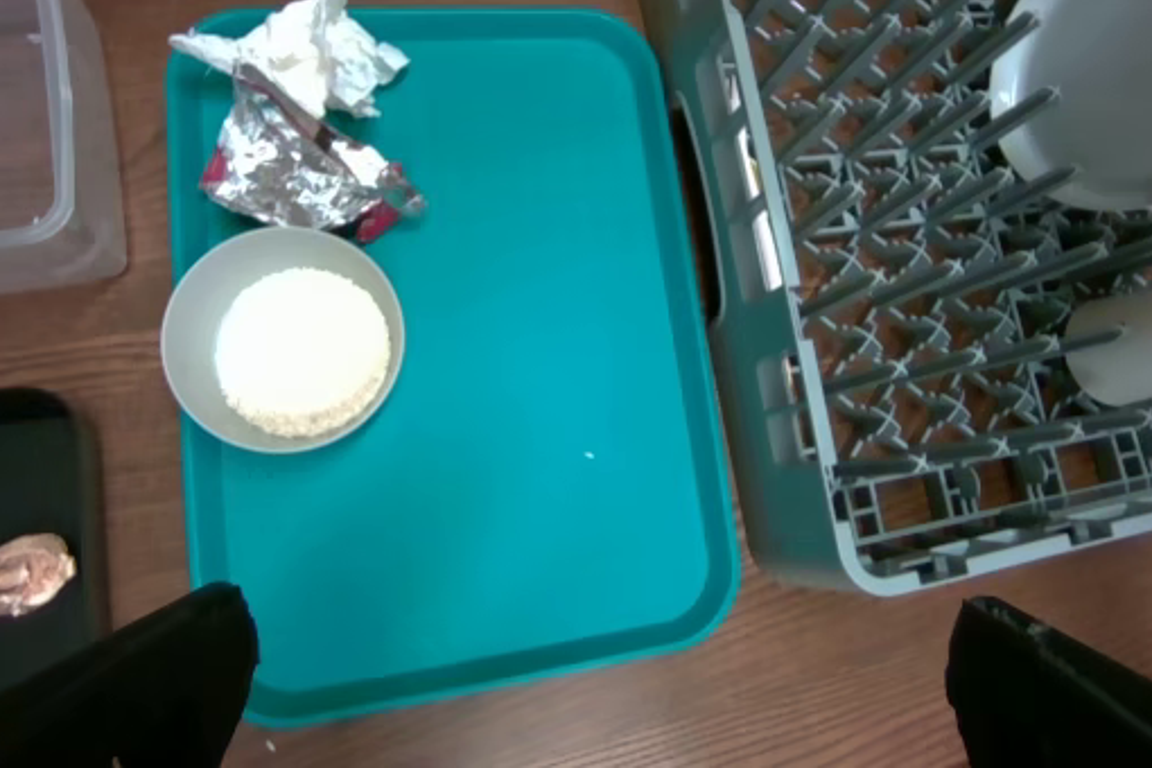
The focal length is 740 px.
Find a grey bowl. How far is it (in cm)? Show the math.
Position in the image: (272, 249)
Opposite edges: (282, 229), (282, 452)
Span in pixels = 452 - 229 = 223 px
Actual span: about 12.1 cm
Distance from the camera = focal length * actual span / span in pixels = 740 * 12.1 / 223 = 40.2 cm
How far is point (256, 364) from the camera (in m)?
0.411
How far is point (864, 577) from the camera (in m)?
0.369
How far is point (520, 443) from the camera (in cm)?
44.1
